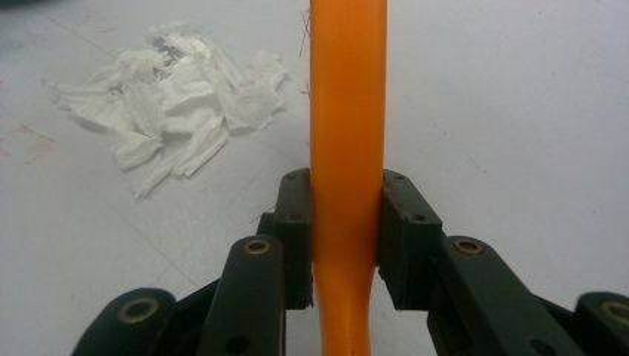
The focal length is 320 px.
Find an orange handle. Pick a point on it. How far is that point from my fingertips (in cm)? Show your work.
Where the fingertips would meet: at (339, 196), depth ~ 11.2 cm
Orange handle: at (346, 111), depth ~ 8.8 cm
Forward = object depth - fingertip depth = 8.8 - 11.2 = -2.4 cm
Right of the fingertips ~ 0.0 cm
Down from the fingertips ~ -2.4 cm
Total distance = sqrt(forward**2 + right**2 + down**2) = sqrt((-2.4)**2 + 0.0**2 + (-2.4)**2) = 3.4 cm
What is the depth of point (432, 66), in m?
0.240
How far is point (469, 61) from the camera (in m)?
0.239
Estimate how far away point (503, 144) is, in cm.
19.7
